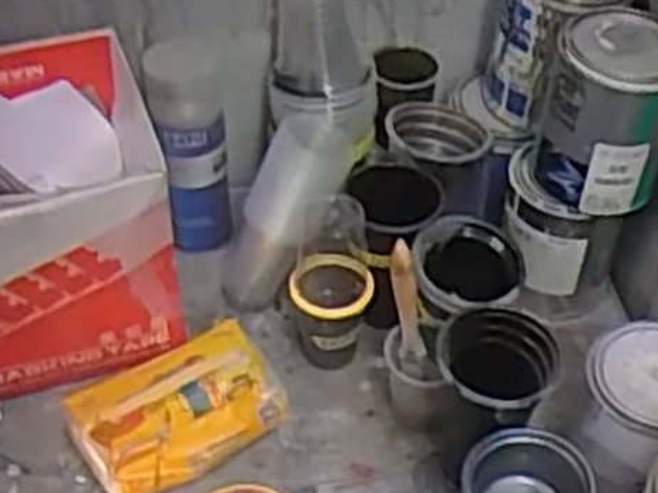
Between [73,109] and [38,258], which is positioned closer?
[38,258]

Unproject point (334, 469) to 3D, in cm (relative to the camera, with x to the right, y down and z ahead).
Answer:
(0.5, 18.8, 91.4)

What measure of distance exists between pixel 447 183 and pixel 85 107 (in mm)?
342

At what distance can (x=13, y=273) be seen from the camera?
2.820ft

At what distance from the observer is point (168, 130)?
39.71 inches

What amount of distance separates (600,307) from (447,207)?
0.197 m

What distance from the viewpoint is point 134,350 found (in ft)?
3.147

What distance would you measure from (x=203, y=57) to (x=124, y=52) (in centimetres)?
7.0

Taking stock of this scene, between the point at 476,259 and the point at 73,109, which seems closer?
the point at 476,259

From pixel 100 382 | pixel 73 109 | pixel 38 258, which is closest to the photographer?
pixel 38 258

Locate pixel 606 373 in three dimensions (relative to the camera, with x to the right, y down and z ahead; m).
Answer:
(0.210, 0.096, 0.818)

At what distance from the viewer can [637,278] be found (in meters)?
0.993

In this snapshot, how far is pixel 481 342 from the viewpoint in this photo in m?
0.839

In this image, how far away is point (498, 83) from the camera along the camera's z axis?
3.324 ft

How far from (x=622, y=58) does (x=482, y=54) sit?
0.576 feet

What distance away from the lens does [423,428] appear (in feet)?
3.084

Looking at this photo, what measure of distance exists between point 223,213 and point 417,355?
0.969 feet

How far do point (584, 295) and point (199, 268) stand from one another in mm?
373

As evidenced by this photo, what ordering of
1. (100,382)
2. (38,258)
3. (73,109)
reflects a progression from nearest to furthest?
(38,258), (100,382), (73,109)

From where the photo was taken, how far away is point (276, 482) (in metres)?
0.899

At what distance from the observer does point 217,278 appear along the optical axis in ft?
3.514

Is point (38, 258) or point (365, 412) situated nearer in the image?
point (38, 258)

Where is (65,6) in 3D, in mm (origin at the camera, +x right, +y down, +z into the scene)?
(-229, -208, 991)
